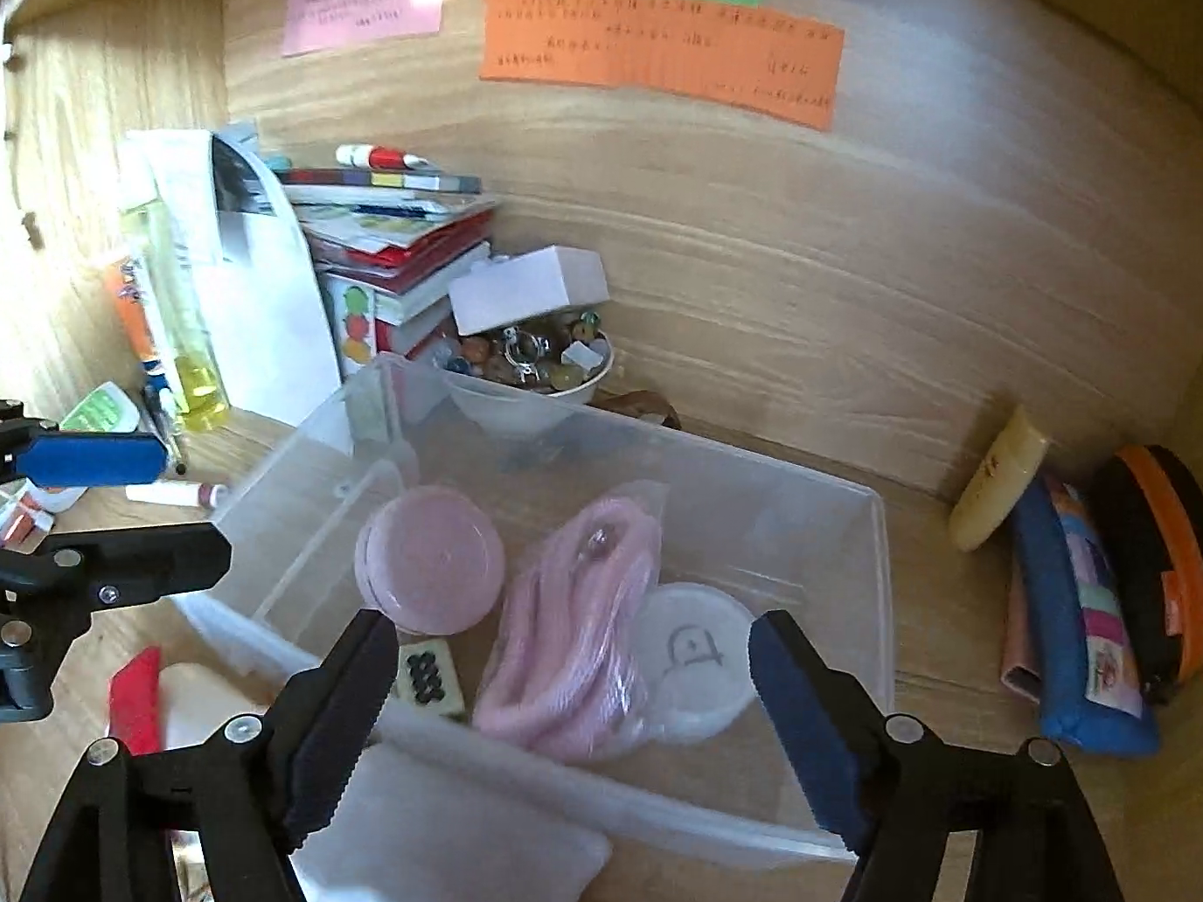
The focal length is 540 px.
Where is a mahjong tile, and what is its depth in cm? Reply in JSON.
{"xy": [431, 674], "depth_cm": 20.1}
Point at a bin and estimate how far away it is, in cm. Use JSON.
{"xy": [877, 600], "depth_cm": 17.6}
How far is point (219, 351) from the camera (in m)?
0.32
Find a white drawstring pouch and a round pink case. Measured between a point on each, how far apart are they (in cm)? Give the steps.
White drawstring pouch: at (440, 870), depth ≈ 12.5 cm
Round pink case: at (431, 560), depth ≈ 20.3 cm
Difference across the image ≈ 8.5 cm
Depth difference = 20.3 - 12.5 = 7.8 cm
Total distance = √(difference across the image² + depth difference²) = √(8.5² + 7.8²) = 11.5 cm
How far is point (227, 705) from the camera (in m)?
0.15
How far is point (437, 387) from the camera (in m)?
0.26
